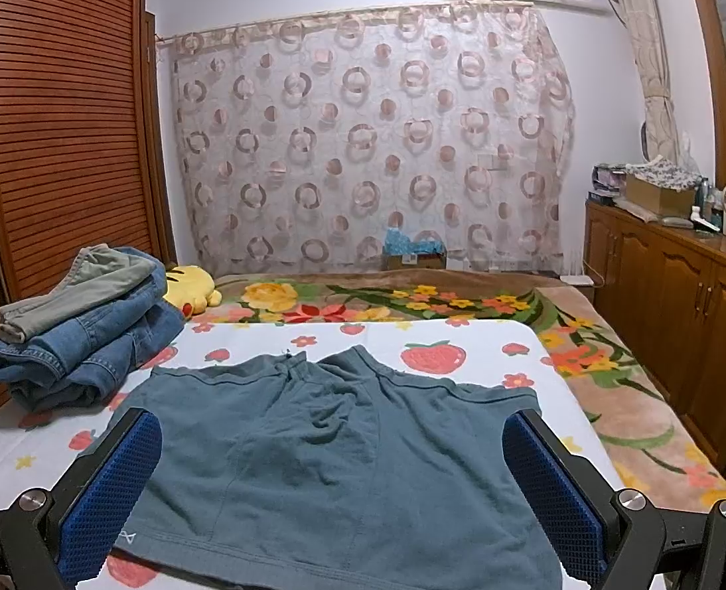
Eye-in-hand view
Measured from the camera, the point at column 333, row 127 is 2.23 m away.
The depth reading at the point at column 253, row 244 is 2.47 m.
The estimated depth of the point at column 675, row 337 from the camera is 1.29 m.
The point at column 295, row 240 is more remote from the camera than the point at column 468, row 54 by 0.44 m.
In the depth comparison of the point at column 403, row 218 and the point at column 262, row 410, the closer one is the point at column 262, row 410.
